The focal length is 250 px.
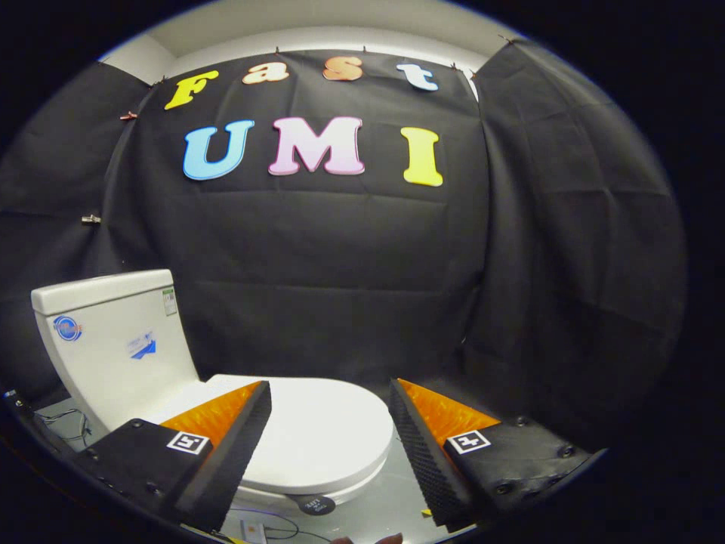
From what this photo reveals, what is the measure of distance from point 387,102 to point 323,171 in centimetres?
51.7

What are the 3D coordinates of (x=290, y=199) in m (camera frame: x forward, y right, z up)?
(0.817, -0.249, 0.296)

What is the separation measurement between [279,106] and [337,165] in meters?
0.444

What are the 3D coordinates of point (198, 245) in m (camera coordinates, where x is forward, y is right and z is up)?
(0.777, -0.609, 0.120)

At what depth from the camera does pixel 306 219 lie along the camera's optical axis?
2.725ft

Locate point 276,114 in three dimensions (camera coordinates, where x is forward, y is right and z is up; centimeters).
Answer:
(79.3, -33.1, 77.0)

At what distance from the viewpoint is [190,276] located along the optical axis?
783mm

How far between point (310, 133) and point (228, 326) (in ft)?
3.034

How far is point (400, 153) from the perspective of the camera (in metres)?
0.872

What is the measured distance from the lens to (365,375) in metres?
0.936

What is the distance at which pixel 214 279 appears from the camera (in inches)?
31.63

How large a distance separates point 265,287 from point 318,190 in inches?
17.39

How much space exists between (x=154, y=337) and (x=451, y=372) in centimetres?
115.2

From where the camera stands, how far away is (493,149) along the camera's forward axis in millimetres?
869

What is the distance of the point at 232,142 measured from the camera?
2.531ft

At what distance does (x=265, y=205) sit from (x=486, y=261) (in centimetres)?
90.9

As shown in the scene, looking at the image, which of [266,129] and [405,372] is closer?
[266,129]

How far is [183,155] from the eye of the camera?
73.5 centimetres

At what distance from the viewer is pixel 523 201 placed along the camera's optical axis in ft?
2.535

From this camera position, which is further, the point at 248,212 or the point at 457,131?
the point at 457,131

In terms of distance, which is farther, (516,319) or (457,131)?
(457,131)
